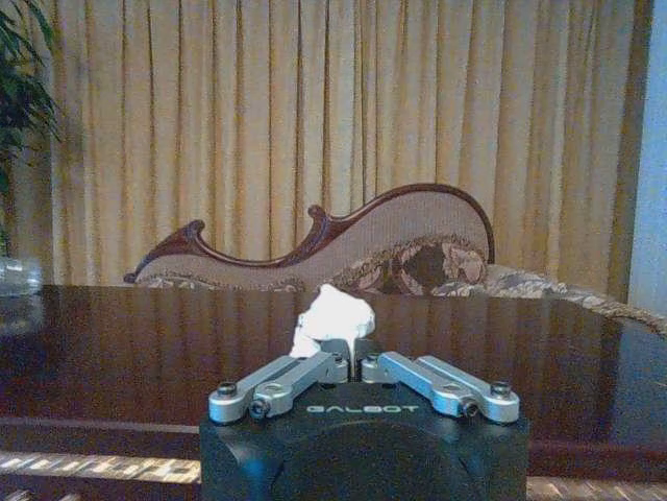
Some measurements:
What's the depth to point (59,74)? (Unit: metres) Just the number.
2.37

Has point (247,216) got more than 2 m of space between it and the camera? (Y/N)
Y

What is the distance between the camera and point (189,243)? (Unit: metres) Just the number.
1.90

